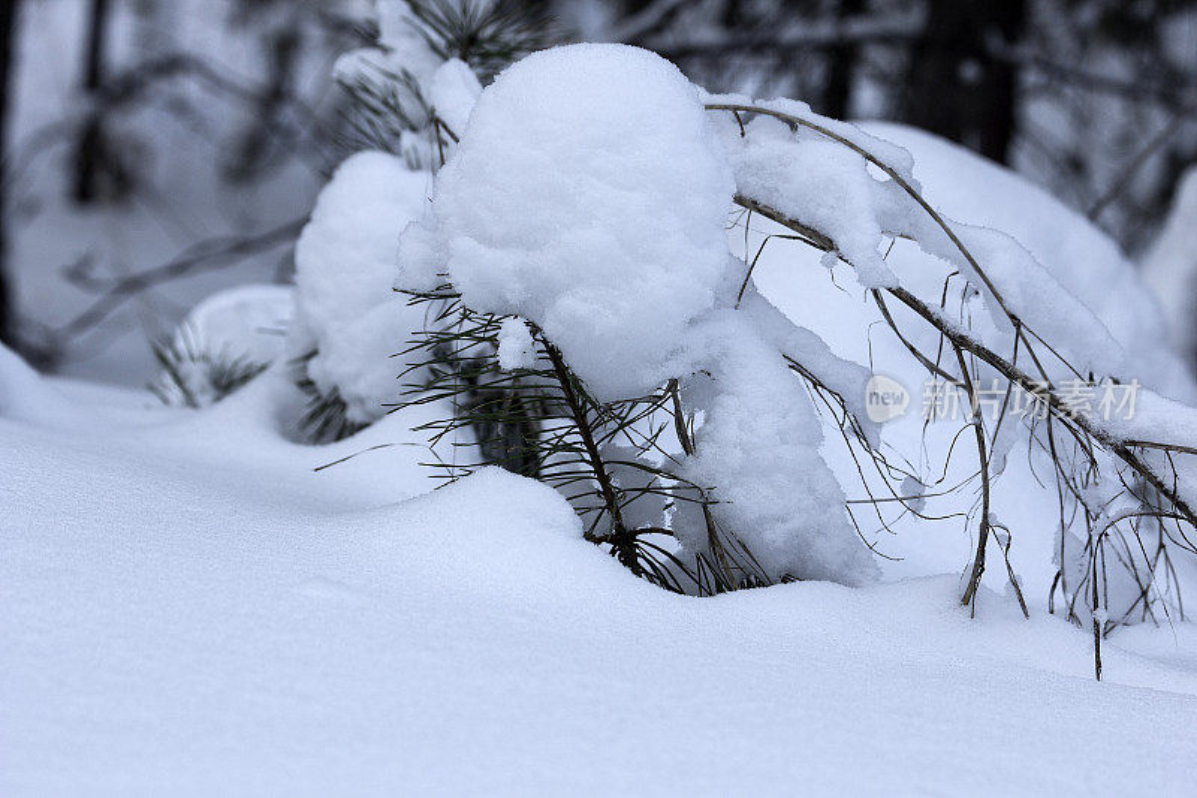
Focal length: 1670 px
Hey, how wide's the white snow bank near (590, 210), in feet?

0.8 ft

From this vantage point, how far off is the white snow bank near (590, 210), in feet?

4.0 ft

